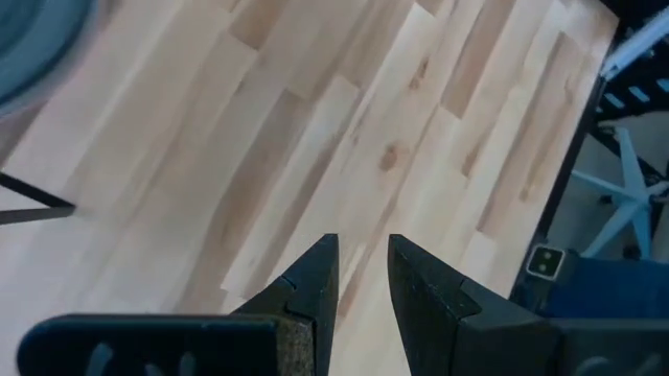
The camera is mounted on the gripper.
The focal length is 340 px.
**How far are the surface at (273, 111) and the surface at (205, 165) from each other?
a) 96 millimetres
b) 181 millimetres**
a

**Which one is closer up, the surface at (423, 259) or the surface at (261, 52)?
a) the surface at (423, 259)
b) the surface at (261, 52)**
a

**Tell me the distance between the camera and the surface at (83, 114).
a) 330 millimetres
b) 1262 millimetres
c) 645 millimetres
d) 169 millimetres**
a

**Tell me the distance between the camera and the surface at (273, 111).
a) 252 millimetres
b) 384 millimetres
c) 166 millimetres
d) 585 millimetres**
b

**From where this photo was taken, how far away is the surface at (168, 198)?
a) 82 millimetres
b) 725 millimetres
c) 170 millimetres
d) 351 millimetres**
d

**How far does the surface at (576, 194) lie from the point of view of this shot?
a) 762 millimetres
b) 1654 millimetres**
b

